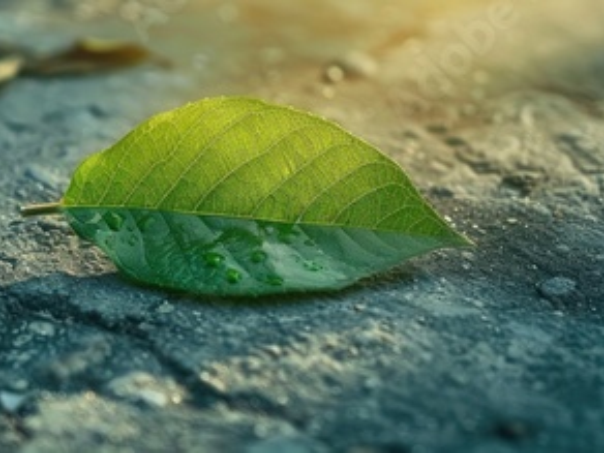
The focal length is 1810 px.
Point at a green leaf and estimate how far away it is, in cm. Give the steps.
Pixel: (251, 201)
Endpoints: (32, 209), (470, 243)
Size in the image = sqrt((470 - 32)**2 + (243 - 209)**2) = 439 px
True size ~ 8.0 cm
Depth = focal length * true size / size in the image = 1810 * 8.0 / 439 = 33.0 cm
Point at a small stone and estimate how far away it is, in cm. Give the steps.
Pixel: (145, 389)
Endpoints: (110, 381), (180, 398)
Size in the image = sqrt((180 - 110)**2 + (398 - 381)**2) = 72 px
True size ~ 1.2 cm
Depth = focal length * true size / size in the image = 1810 * 1.2 / 72 = 30.2 cm
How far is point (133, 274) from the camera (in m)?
0.33
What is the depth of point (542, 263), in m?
0.34
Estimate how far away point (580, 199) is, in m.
0.37
